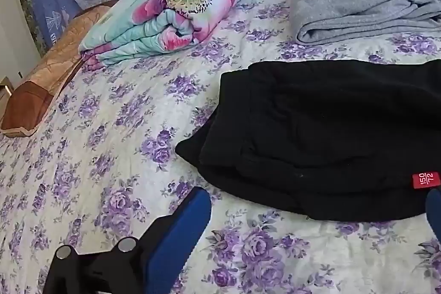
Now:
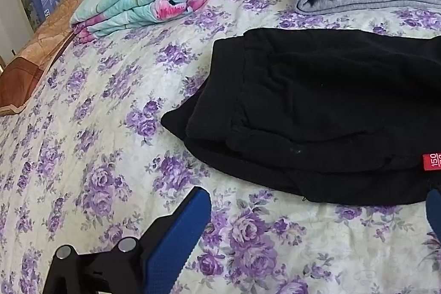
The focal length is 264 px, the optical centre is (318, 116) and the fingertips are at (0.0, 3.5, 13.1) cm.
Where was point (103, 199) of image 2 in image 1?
[122, 220]
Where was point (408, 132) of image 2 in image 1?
[401, 155]
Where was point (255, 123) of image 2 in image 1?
[262, 151]
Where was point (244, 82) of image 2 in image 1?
[251, 113]
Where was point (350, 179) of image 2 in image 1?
[349, 198]
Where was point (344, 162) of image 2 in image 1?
[343, 184]
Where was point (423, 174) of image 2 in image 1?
[415, 191]
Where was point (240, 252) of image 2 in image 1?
[251, 265]
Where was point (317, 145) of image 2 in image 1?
[319, 169]
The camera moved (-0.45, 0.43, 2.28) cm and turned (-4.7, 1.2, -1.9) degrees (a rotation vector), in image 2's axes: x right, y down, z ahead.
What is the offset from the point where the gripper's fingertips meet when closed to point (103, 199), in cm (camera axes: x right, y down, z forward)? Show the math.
Same point in image 1: (122, 220)
Lens distortion: too large to triangulate
Depth ≈ 16.9 cm
Right of the camera ≈ -19.3 cm
Down from the camera ≈ 7.5 cm
Offset = (right, down, depth) - fingertips = (-19.3, 7.5, 16.9) - (0.0, 3.5, 13.1) = (-19.3, 4.0, 3.8) cm
Would the fingertips close on that exact spot? no
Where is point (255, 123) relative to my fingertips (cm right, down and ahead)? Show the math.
Same point in image 1: (262, 151)
Lens distortion: small
Without the rotation = (262, 151) rotated by (4.7, -1.2, 1.9) degrees = (256, 127)
Shift in y = 127 - 123 = 4 px, too small to triangulate
Depth ≈ 19.2 cm
Right of the camera = (x - centre x) × depth / focal length = (255 - 318) × 19.2 / 264 = -4.6 cm
Down from the camera = (y - centre y) × depth / focal length = (123 - 116) × 19.2 / 264 = 0.5 cm
Offset = (right, down, depth) - fingertips = (-4.6, 0.5, 19.2) - (0.0, 3.5, 13.1) = (-4.6, -3.0, 6.1) cm
Would the fingertips close on that exact spot? no
